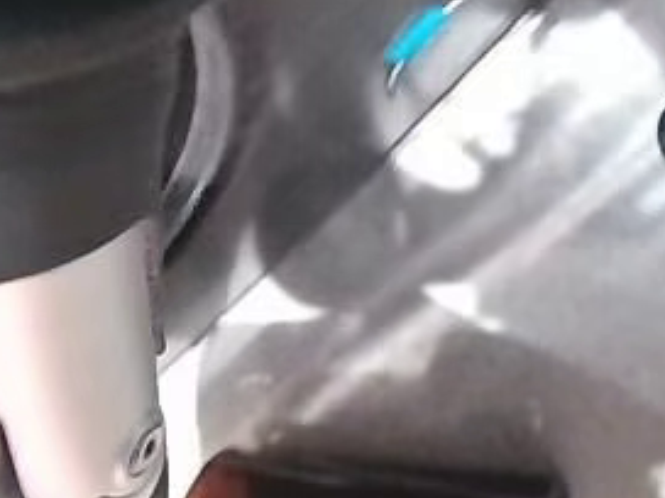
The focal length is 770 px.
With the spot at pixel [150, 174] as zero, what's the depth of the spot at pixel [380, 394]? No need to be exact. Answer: about 58cm
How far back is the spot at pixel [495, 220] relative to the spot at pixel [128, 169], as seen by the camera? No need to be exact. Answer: about 52cm
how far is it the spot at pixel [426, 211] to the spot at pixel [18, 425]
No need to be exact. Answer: about 55cm
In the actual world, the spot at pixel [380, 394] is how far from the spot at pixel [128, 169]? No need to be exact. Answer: about 60cm
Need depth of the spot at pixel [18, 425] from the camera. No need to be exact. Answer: about 9cm
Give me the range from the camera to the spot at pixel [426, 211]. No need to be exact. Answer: about 62cm
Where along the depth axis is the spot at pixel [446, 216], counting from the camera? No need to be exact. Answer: about 61cm
